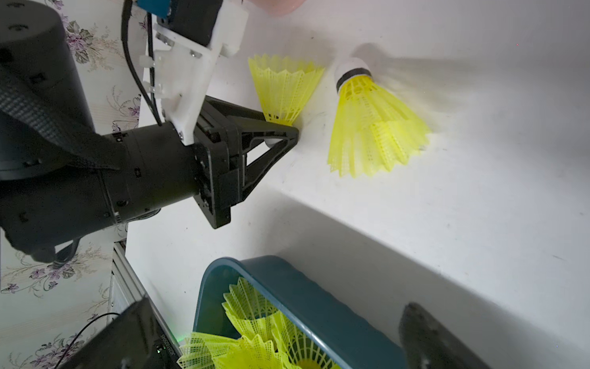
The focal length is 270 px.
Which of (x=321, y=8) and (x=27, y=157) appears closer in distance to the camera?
(x=27, y=157)

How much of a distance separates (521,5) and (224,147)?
182 mm

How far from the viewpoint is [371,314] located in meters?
0.22

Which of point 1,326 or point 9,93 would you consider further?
point 1,326

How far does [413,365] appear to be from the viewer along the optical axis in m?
0.09

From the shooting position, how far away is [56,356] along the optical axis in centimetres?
60.5

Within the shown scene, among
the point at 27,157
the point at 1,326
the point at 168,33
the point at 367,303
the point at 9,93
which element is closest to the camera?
the point at 9,93

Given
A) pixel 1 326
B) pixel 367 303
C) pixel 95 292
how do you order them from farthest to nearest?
1. pixel 95 292
2. pixel 1 326
3. pixel 367 303

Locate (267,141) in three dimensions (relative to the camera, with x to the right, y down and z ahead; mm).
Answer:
(-25, -36, 231)

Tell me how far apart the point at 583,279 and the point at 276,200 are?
0.20 meters

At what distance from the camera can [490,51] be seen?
0.16m

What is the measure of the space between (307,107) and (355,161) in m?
0.07

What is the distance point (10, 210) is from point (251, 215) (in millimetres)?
198

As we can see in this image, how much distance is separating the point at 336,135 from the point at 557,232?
4.96 inches

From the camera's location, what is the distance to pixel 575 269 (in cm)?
14.9

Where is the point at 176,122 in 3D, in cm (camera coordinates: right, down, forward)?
(-8.0, -3.9, 16.9)

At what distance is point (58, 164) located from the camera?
0.13 metres

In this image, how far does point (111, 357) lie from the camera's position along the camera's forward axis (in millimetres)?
72

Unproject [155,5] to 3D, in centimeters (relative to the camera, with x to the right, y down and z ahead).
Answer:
(-7.9, -9.5, 13.8)

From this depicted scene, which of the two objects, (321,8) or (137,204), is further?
(321,8)

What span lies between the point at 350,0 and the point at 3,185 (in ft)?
0.83

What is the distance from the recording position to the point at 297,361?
212mm

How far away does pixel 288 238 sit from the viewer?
26.2 cm
